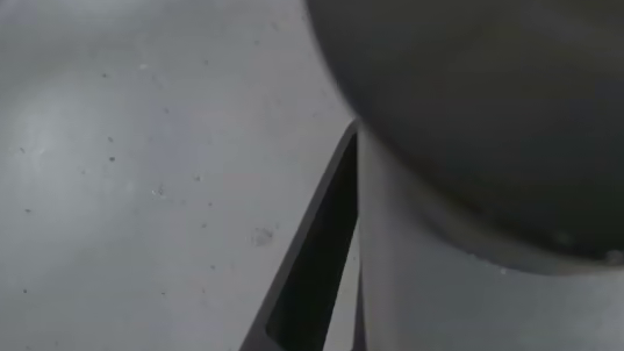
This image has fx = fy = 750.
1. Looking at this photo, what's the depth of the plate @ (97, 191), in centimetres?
Somewhere near 18.5 centimetres.
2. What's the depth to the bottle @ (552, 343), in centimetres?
6.7 centimetres, roughly.
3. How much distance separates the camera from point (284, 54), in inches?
That's 7.3 inches.
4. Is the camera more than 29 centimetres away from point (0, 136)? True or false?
False
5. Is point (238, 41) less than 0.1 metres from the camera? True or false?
False
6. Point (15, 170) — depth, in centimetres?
Approximately 18.2 centimetres.
